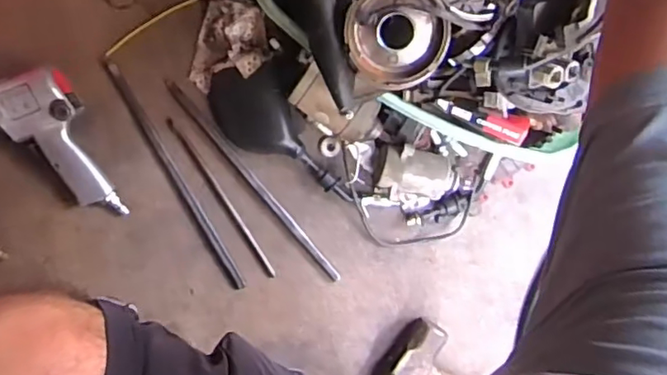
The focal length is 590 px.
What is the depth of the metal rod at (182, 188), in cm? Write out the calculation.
Edge pixels: (107, 61), (242, 287)
Real size: about 34.7 cm
Size in the image = sqrt((242 - 107)^2 + (287 - 61)^2) = 263 px
Distance = focal length * real size / size in the image = 590 * 34.7 / 263 = 77.8 cm
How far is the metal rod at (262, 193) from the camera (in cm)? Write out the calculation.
Edge pixels: (167, 81), (339, 280)
Real size: about 34.9 cm
Size in the image = sqrt((339 - 167)^2 + (280 - 81)^2) = 263 px
Distance = focal length * real size / size in the image = 590 * 34.9 / 263 = 78.3 cm
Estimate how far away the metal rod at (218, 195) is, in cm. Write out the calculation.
Edge pixels: (168, 118), (275, 276)
Real size: about 25.4 cm
Size in the image = sqrt((275 - 168)^2 + (276 - 118)^2) = 191 px
Distance = focal length * real size / size in the image = 590 * 25.4 / 191 = 78.5 cm
